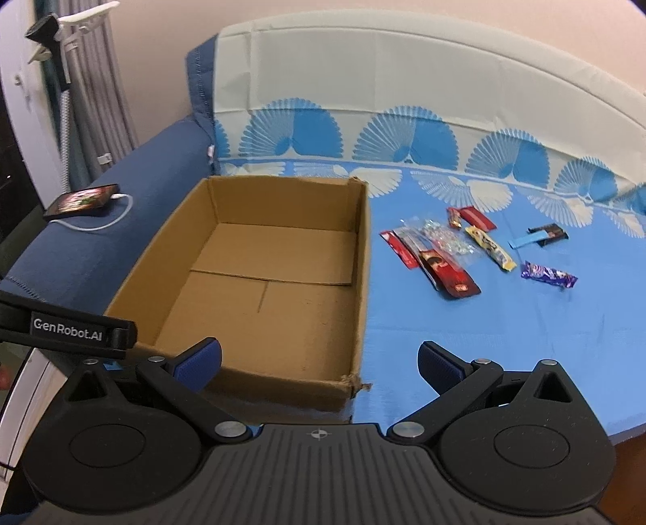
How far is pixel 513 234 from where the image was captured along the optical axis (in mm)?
543

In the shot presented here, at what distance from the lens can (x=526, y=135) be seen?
0.615 meters

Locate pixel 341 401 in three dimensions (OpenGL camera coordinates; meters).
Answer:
(0.017, -0.110, -0.236)

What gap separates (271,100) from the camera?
670 millimetres

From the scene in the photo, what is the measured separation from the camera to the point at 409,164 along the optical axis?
0.727 meters

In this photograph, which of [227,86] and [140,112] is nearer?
[227,86]

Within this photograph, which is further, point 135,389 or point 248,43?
point 248,43

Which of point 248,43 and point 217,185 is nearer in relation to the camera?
point 217,185

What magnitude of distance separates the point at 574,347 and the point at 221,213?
668 mm

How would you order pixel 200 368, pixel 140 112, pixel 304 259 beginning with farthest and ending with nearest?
1. pixel 140 112
2. pixel 304 259
3. pixel 200 368

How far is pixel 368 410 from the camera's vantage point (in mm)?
322

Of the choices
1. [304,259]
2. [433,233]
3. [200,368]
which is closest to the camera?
[200,368]

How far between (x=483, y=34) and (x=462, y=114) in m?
0.245

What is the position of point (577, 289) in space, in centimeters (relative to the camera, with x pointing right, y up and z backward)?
(49.3, -3.6, -42.2)

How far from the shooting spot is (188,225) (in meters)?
0.454

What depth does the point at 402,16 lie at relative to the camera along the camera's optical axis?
520mm

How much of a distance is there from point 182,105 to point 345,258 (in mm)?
878

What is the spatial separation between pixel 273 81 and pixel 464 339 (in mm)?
702

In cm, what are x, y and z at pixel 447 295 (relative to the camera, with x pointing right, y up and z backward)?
(19.9, -4.0, -44.5)

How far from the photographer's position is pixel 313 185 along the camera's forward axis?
494 mm

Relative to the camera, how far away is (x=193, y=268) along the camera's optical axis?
458mm

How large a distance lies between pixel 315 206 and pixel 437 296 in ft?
0.834

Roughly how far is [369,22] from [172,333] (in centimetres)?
77.3
